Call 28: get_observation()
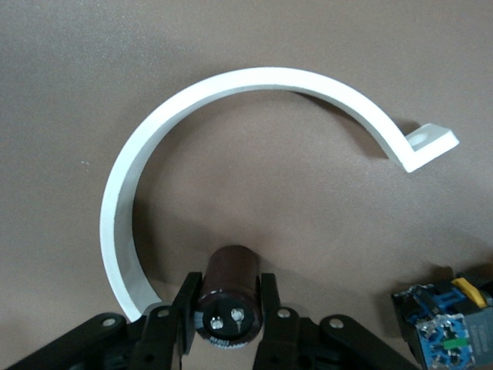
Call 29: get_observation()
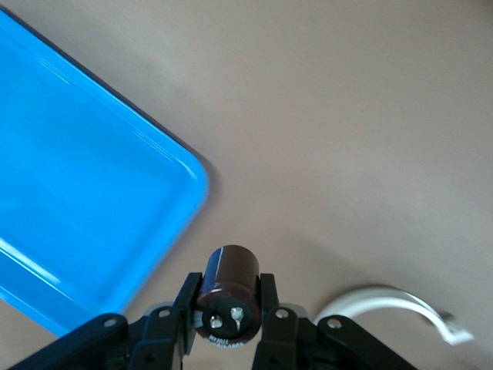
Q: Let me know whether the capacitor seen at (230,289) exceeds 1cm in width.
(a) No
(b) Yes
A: b
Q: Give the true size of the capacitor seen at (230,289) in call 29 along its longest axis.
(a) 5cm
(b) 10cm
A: a
